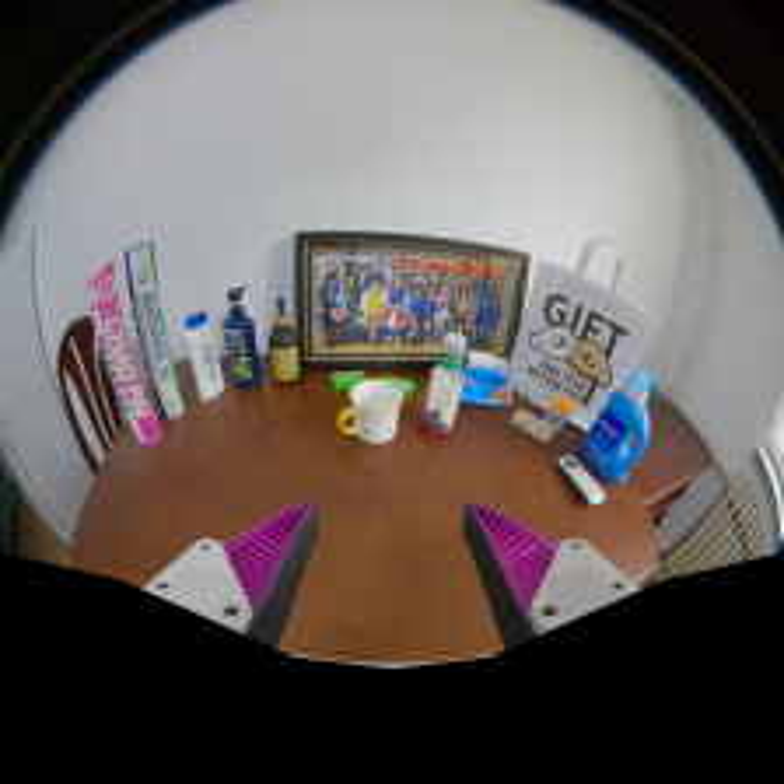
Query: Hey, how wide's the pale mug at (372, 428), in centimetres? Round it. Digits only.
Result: 9
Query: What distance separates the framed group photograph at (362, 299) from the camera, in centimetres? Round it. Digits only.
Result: 71
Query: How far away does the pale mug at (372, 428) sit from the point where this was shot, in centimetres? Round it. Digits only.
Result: 55
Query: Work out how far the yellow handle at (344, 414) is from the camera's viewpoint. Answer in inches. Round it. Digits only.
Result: 21
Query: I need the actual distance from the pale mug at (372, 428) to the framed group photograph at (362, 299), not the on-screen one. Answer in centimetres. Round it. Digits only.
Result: 34
